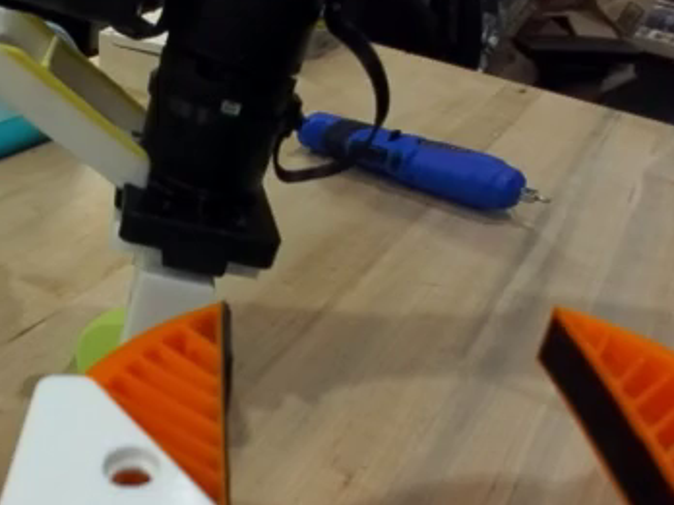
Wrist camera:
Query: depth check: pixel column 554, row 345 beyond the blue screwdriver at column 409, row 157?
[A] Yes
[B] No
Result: [B] No
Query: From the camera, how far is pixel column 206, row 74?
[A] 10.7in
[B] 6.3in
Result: [A] 10.7in
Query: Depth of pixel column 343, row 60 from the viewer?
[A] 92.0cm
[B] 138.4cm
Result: [A] 92.0cm
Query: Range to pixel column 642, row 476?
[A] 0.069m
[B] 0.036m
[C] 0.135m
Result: [C] 0.135m
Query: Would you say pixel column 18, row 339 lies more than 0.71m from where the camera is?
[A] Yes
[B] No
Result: [B] No
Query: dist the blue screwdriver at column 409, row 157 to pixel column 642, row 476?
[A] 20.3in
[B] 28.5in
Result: [A] 20.3in
